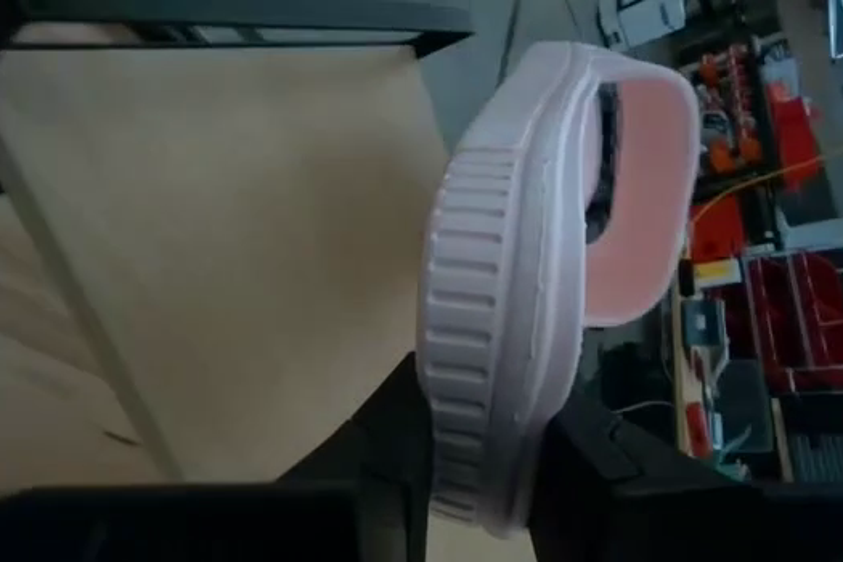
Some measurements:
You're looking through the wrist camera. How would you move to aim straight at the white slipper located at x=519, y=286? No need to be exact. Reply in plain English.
For a straight-on approach to the white slipper located at x=519, y=286, shift the end effector 5 millimetres to the right and 30 millimetres up.
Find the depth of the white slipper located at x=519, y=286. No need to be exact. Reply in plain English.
Relative to the camera, the white slipper located at x=519, y=286 sits at a depth of 78 millimetres.
